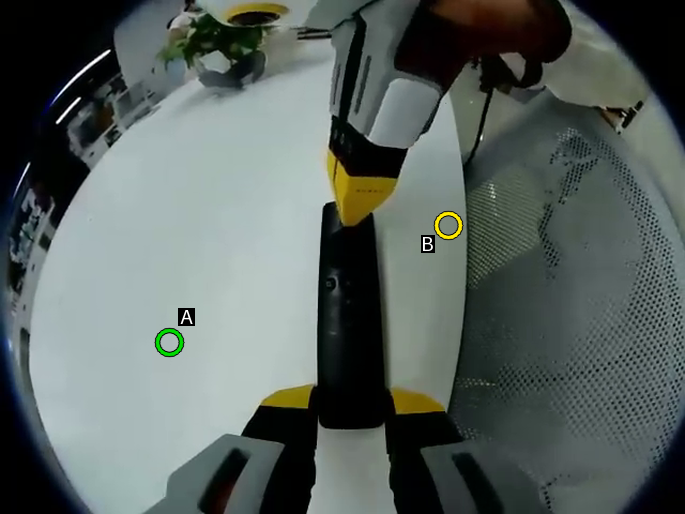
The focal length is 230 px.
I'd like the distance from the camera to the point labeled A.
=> 0.127 m
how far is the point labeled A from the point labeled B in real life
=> 0.243 m
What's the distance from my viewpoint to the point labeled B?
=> 0.170 m
